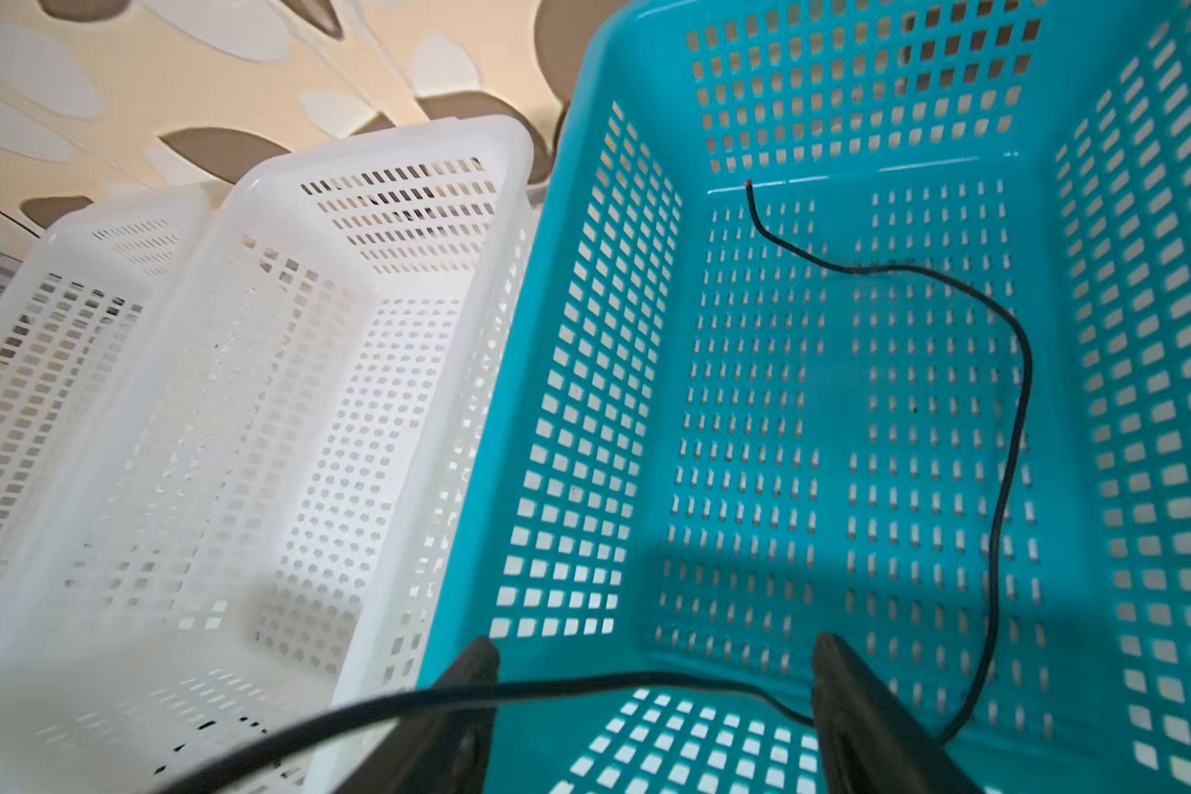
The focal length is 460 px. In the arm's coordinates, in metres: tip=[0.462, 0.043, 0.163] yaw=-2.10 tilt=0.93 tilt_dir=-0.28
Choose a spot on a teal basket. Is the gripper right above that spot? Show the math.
Teal basket: pixel (736, 481)
Spot straight below the gripper: (744, 638)
Offset right in the image: about 0.002 m
Offset up in the image: about 0.072 m
Image right, in the arm's axes = (cos(yaw), sin(yaw)) = (cos(-2.10), sin(-2.10)) = (-0.505, -0.863)
Image up, in the arm's axes = (-sin(yaw), cos(yaw)) = (0.863, -0.505)
Move = offset right * image right + offset up * image up = 0.002 * (-0.505, -0.863) + 0.072 * (0.863, -0.505) = (0.061, -0.038) m
Goal = tip + move = (0.462, 0.043) + (0.061, -0.038) = (0.523, 0.005) m
Length of the move = sqrt(0.061^2 + (-0.038)^2) = 0.072 m
Lined up (within 0.02 m)? 0.072 >= 0.02, so no
